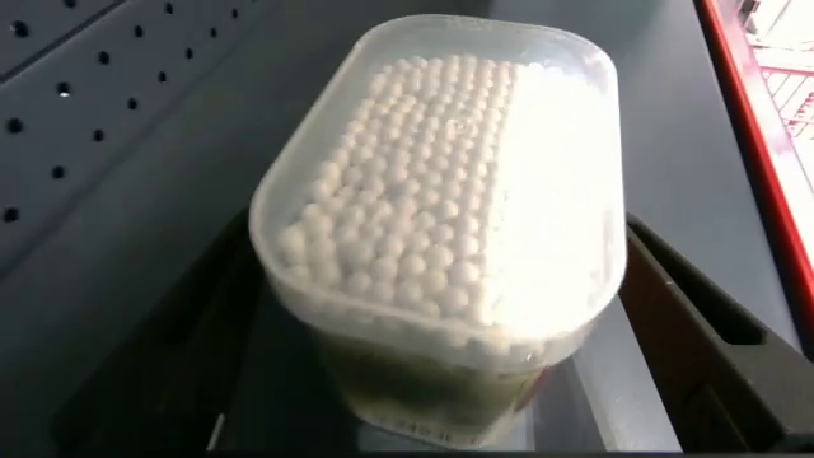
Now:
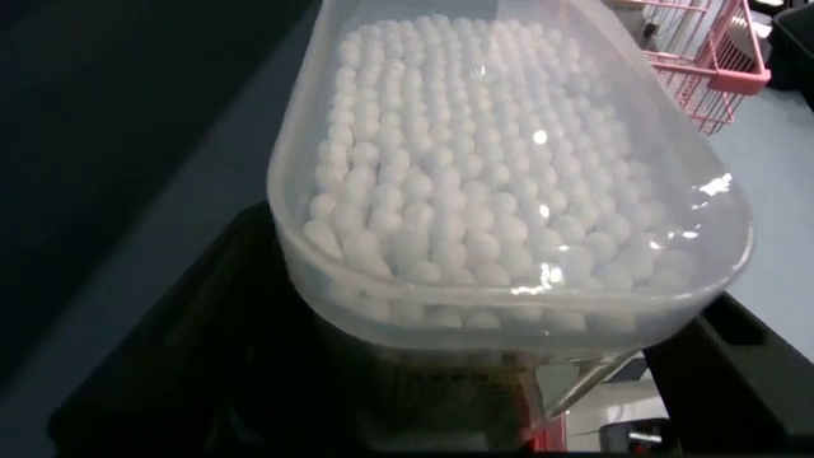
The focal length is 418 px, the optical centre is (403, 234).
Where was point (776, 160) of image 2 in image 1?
out of view
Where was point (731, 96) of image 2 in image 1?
out of view
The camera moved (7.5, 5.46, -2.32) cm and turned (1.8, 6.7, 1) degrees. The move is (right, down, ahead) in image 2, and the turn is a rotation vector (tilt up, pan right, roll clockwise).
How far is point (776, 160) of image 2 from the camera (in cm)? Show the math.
Match in image 1: out of view, so can't triangulate
Estimated depth ≈ 157.4 cm
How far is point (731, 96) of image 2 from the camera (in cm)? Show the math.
Match in image 1: out of view, so can't triangulate
Estimated depth ≈ 68.8 cm
